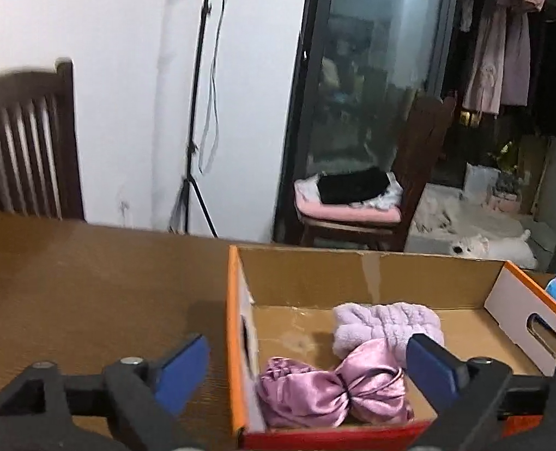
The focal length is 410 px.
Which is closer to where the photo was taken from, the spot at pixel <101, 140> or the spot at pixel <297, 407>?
the spot at pixel <297, 407>
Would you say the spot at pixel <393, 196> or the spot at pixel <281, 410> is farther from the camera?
the spot at pixel <393, 196>
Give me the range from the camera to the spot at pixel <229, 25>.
1.54 m
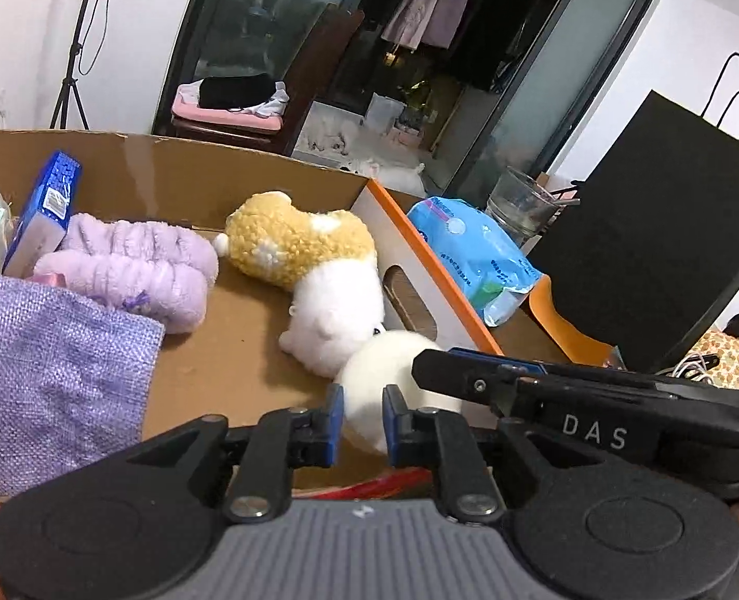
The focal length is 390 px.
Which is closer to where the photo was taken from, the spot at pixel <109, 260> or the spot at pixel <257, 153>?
the spot at pixel <109, 260>
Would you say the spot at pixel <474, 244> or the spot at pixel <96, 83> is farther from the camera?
the spot at pixel <96, 83>
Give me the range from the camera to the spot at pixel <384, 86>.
3.11 m
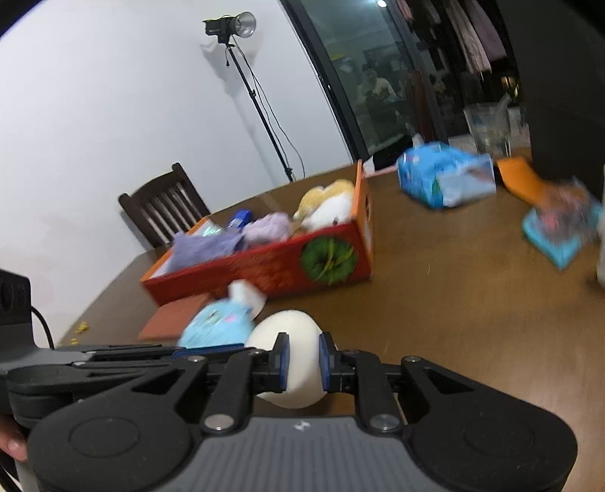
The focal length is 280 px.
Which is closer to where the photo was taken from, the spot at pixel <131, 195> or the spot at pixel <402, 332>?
the spot at pixel <402, 332>
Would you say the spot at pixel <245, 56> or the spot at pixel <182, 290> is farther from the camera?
the spot at pixel <245, 56>
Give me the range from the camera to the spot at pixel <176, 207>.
1.09 m
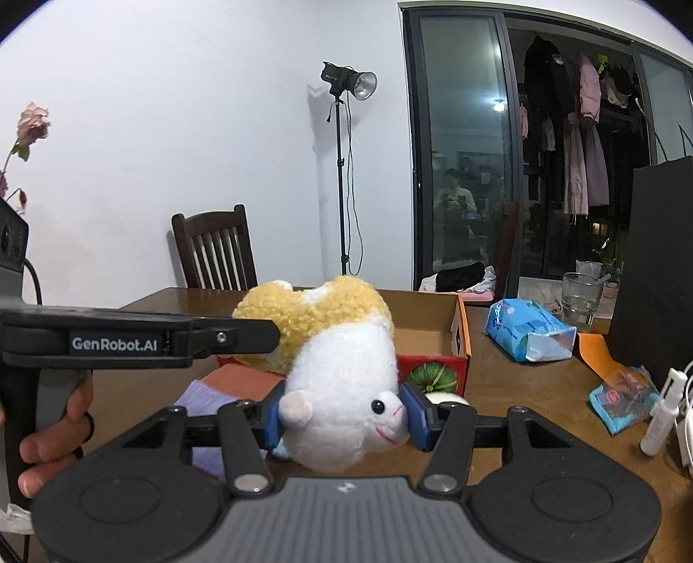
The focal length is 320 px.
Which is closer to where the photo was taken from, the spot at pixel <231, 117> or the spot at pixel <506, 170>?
the spot at pixel <231, 117>
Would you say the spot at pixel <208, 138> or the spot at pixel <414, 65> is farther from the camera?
the spot at pixel <414, 65>
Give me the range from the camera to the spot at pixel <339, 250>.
2.04 m
